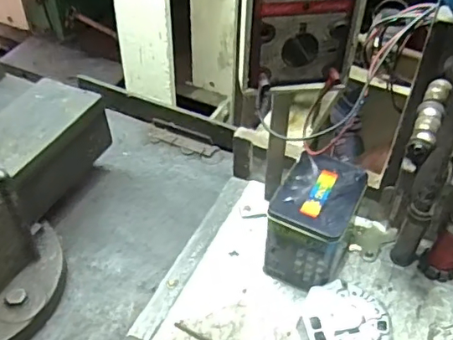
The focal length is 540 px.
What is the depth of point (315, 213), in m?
0.66
